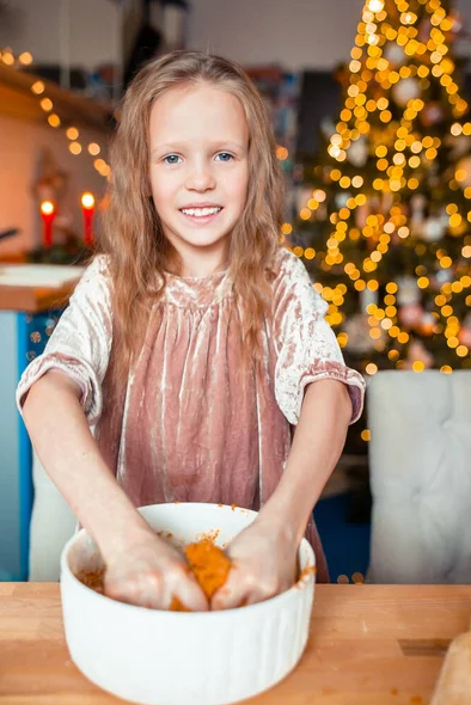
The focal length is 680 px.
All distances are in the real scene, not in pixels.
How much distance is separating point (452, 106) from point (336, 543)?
1.70 meters

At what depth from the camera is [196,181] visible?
0.90 m

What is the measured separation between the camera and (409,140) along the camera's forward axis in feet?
8.40

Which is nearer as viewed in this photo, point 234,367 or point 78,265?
point 234,367

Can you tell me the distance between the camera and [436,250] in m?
2.57

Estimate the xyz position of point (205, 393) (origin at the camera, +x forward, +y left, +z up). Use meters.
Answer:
(1.03, 0.05, -0.06)

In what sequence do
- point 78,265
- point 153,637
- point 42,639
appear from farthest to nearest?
point 78,265 → point 42,639 → point 153,637

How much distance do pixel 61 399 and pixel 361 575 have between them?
1680 millimetres

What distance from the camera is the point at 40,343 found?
1.97m

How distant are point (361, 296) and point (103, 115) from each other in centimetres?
180

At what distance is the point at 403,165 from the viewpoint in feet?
8.47

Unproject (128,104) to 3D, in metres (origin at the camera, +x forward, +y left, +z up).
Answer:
(1.00, 0.16, 0.37)

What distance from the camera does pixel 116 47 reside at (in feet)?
11.0

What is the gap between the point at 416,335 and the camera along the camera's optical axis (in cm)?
263

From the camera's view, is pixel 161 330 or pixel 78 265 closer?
pixel 161 330

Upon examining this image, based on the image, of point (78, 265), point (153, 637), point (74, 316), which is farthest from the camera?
point (78, 265)

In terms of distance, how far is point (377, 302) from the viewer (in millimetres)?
2699

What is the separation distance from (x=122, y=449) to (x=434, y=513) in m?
0.51

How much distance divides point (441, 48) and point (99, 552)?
2.53m

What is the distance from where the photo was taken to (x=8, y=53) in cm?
260

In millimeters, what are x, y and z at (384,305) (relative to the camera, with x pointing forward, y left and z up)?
(2693, -593, 188)

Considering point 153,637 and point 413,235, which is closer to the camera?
point 153,637

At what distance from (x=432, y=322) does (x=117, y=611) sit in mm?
2278
